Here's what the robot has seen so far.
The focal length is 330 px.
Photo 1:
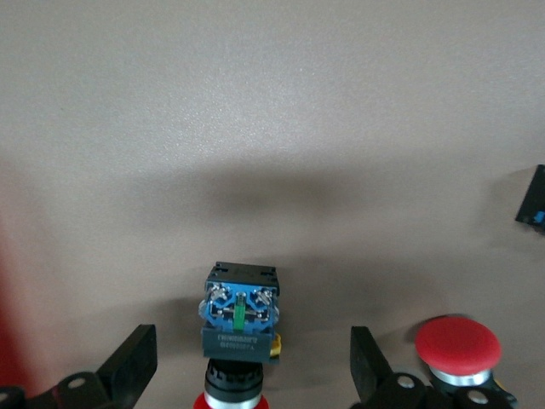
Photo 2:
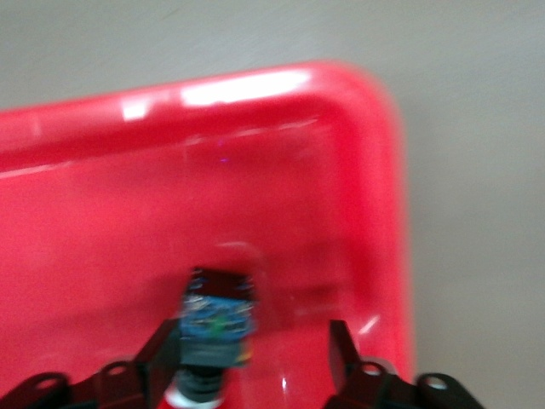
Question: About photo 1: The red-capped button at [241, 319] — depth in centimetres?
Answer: 15.2 centimeters

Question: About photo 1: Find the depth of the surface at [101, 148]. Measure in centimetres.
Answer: 16.3 centimeters

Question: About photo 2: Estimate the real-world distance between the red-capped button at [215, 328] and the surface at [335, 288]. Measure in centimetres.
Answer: 7.3 centimeters

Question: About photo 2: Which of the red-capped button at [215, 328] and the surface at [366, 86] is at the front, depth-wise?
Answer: the surface at [366, 86]

